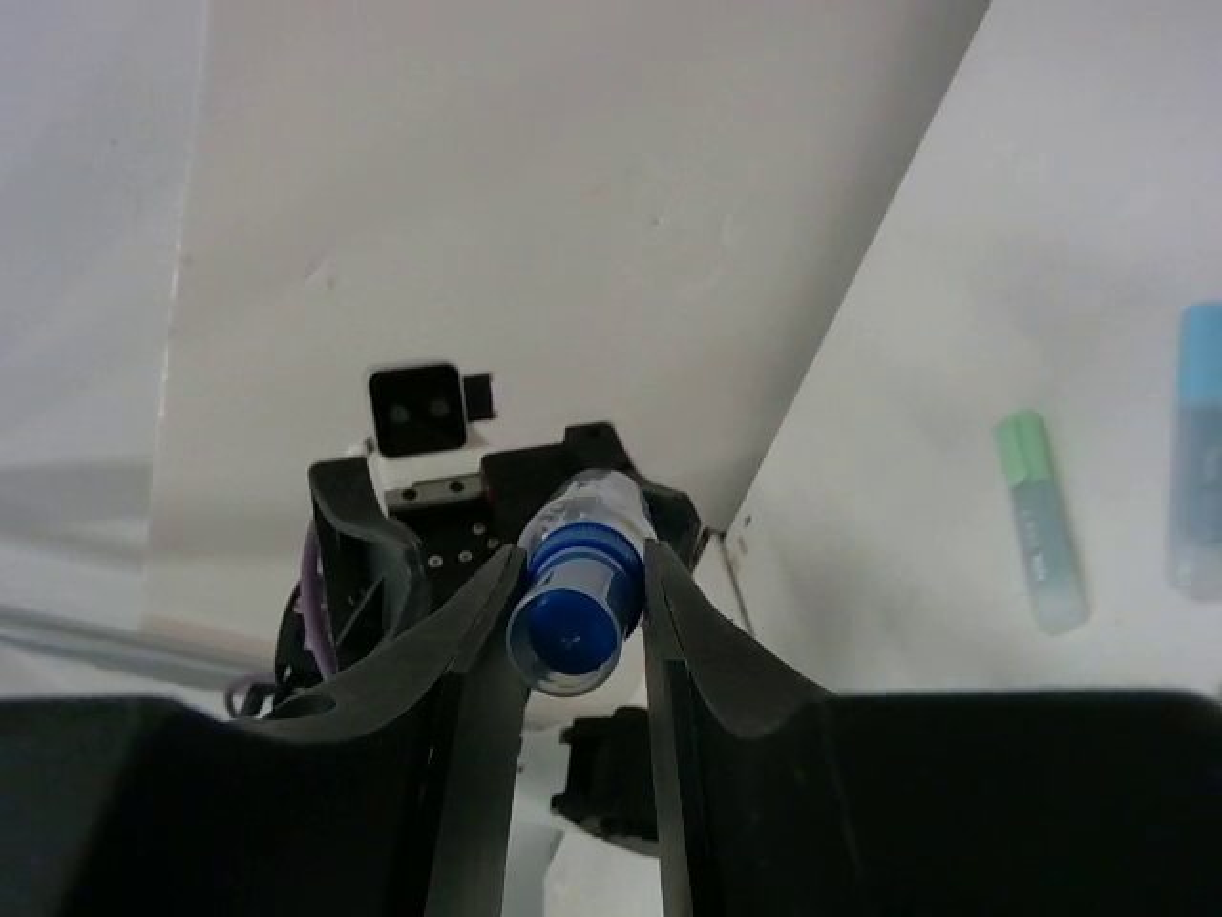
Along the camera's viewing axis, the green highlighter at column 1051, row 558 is 0.353 m out.
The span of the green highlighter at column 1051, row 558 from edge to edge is 0.022 m.
